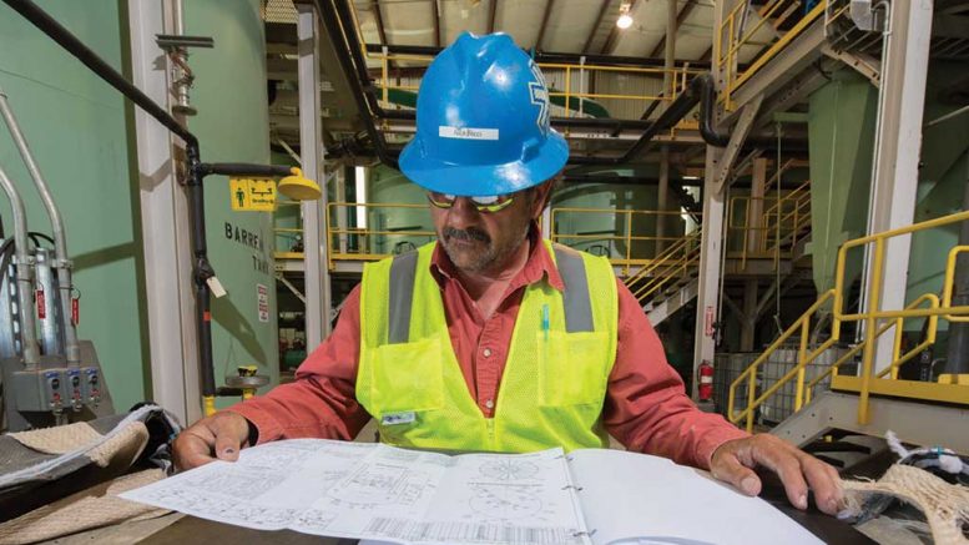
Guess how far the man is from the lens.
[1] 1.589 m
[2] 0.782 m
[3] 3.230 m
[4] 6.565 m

2

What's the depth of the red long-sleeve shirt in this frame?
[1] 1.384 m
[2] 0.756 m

2

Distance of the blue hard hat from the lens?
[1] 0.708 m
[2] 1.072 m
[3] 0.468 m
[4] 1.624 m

1

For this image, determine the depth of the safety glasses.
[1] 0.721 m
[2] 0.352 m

1

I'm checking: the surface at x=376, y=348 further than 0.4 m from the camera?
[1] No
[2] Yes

2

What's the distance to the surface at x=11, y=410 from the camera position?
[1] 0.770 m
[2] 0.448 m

1

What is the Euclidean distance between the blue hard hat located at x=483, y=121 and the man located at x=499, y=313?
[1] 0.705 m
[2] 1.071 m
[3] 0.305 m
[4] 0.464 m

3

